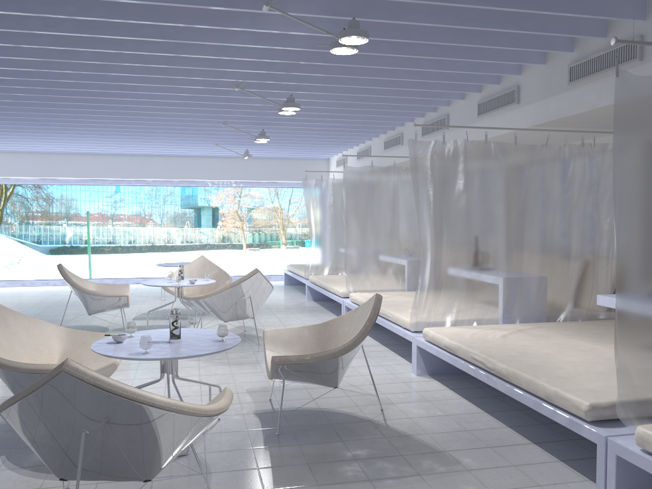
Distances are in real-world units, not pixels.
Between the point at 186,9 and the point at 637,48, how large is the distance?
2828 millimetres

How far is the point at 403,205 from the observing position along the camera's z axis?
6.92 m

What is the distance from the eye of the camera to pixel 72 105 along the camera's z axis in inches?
255

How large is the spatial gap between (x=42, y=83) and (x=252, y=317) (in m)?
2.99

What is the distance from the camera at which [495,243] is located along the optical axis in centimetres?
479

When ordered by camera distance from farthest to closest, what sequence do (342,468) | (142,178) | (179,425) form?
(142,178) → (342,468) → (179,425)

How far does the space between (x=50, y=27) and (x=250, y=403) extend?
2807mm

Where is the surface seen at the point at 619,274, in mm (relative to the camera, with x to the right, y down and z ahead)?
(1248, 128, 2507)

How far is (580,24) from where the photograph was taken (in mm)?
3934

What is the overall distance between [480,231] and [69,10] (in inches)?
131

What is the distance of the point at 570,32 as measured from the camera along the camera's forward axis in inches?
154

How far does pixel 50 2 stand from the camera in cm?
351

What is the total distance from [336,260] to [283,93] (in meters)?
3.62

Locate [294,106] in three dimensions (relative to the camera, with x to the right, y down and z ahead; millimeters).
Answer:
(-283, -1241, 5279)

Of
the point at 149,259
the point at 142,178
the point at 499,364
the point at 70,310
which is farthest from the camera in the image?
the point at 149,259

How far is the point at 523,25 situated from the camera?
3.84m

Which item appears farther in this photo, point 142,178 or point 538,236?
point 142,178

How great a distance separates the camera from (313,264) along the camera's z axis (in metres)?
8.96

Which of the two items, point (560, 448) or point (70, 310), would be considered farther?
point (70, 310)

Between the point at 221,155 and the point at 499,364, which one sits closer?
the point at 499,364

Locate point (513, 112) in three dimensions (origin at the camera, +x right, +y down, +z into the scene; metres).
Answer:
(1.63, -1.14, 5.13)

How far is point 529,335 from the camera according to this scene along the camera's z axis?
13.8ft

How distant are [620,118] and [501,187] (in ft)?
7.56
